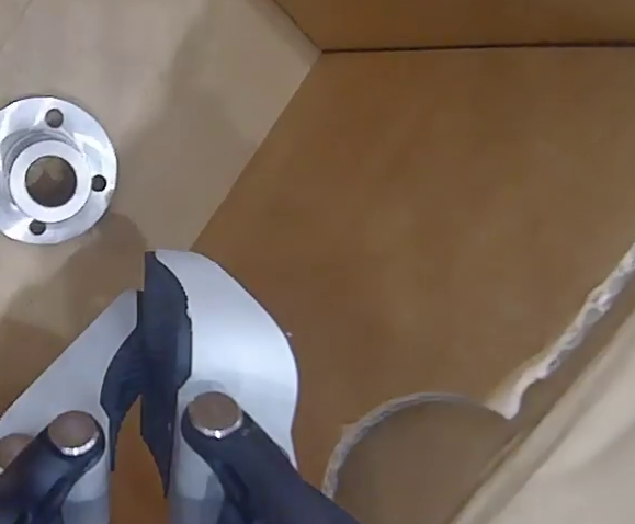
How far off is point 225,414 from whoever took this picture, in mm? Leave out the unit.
85
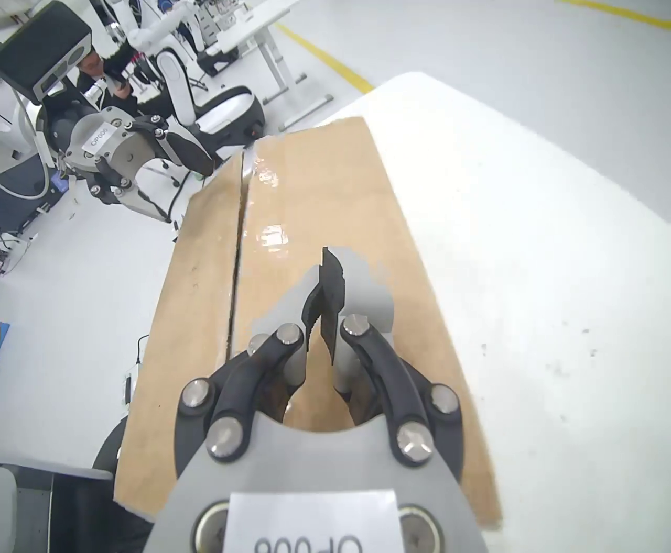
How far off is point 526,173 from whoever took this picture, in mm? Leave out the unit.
318
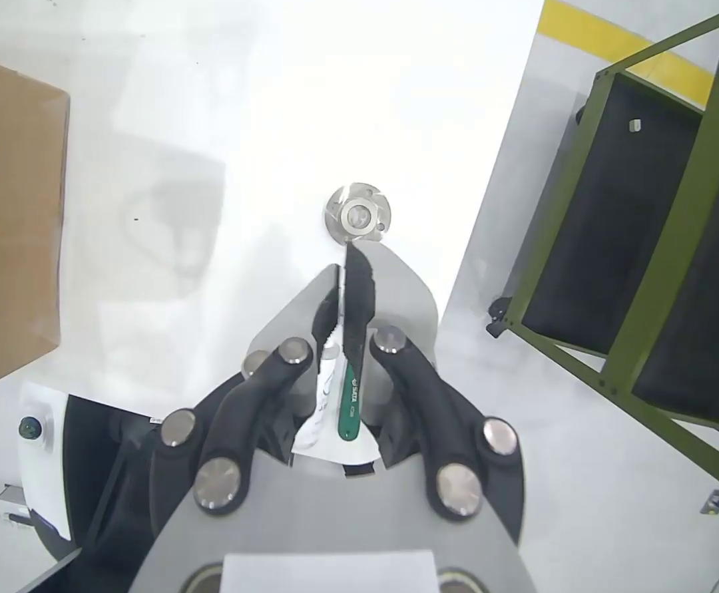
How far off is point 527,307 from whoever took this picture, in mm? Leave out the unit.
800
